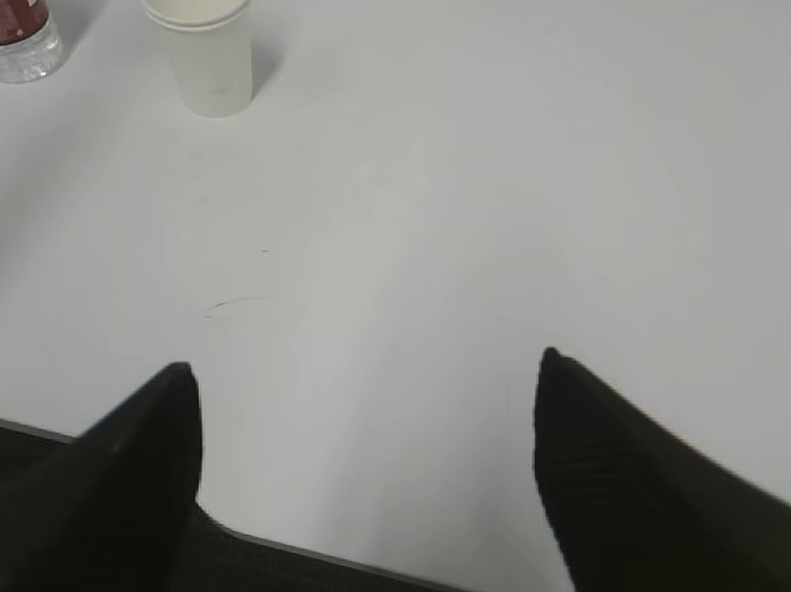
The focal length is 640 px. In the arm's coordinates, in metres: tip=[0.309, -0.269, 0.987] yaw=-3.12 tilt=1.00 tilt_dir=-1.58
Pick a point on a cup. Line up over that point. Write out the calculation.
Cup: pixel (204, 42)
Where the gripper would land: (343, 570)
Offset right in the image ≈ -0.094 m
Offset up in the image ≈ 0.307 m
Image right, in the arm's axes = (cos(yaw), sin(yaw)) = (cos(-3.12), sin(-3.12)) = (-1.000, -0.022)
Image up, in the arm's axes = (-sin(yaw), cos(yaw)) = (0.022, -1.000)
Move = offset right × image right + offset up × image up = -0.094 × (-1.000, -0.022) + 0.307 × (0.022, -1.000) = (0.101, -0.305) m
Target = tip + move = (0.309, -0.269) + (0.101, -0.305) = (0.410, -0.574) m
Distance to move = √(0.101² + (-0.305)²) = 0.321 m
Already lined up (within 0.02 m)? 0.321 ≥ 0.02, so no
